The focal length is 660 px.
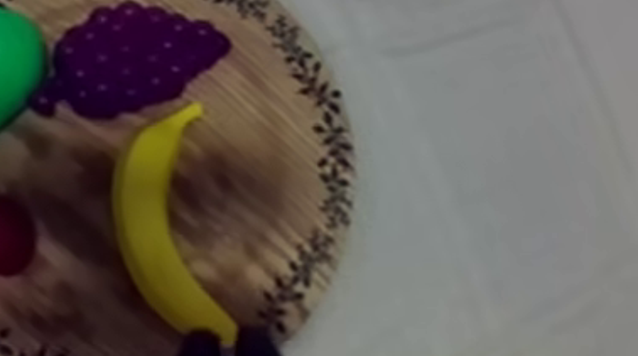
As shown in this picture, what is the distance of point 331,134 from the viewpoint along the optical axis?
429 mm

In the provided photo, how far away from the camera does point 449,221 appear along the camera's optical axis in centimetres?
45.7

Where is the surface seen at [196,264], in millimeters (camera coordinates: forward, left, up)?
(391, 74, -52)

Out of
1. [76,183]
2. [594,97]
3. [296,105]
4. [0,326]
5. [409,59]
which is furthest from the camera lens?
[594,97]

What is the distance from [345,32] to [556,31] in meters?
0.20

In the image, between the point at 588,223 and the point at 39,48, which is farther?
the point at 588,223

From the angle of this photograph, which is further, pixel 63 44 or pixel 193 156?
pixel 193 156

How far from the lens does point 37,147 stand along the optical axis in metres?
0.37

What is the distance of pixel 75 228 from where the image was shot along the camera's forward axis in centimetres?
37.1

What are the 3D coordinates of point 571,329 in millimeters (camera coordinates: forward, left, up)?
(481, -201, -116)

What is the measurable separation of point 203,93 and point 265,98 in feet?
0.13

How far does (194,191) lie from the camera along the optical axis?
0.40 metres

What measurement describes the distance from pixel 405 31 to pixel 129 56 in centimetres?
21.1

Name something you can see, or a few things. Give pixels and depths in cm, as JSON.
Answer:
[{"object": "banana", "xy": [154, 238], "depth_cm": 35.2}]

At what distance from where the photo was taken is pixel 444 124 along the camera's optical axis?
471 mm

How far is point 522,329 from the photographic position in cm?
46.4

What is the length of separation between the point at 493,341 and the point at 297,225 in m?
0.17

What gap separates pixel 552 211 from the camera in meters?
0.49
